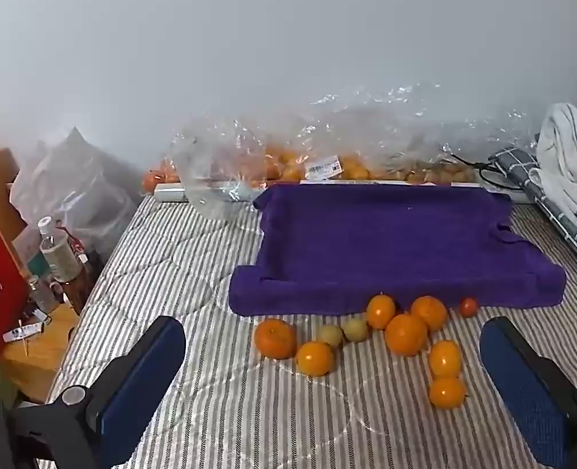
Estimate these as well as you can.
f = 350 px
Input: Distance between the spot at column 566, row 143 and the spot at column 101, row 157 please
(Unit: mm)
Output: 901
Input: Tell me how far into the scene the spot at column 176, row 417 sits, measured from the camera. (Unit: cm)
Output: 28.7
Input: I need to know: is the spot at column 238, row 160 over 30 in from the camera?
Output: no
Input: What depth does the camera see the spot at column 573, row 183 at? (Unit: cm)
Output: 41.3
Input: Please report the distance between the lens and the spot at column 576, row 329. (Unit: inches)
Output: 12.0
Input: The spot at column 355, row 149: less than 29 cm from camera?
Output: no
